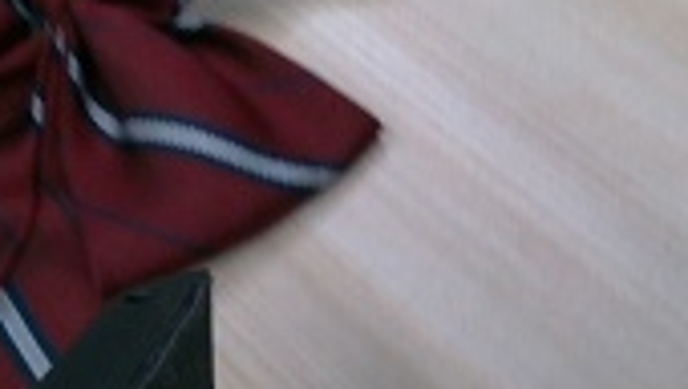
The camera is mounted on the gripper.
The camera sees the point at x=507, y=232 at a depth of 16 centimetres.
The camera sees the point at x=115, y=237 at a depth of 16 centimetres.
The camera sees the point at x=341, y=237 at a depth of 16 centimetres.
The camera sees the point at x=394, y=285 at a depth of 15 centimetres.
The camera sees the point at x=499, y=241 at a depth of 16 centimetres.
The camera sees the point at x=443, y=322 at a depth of 15 centimetres.
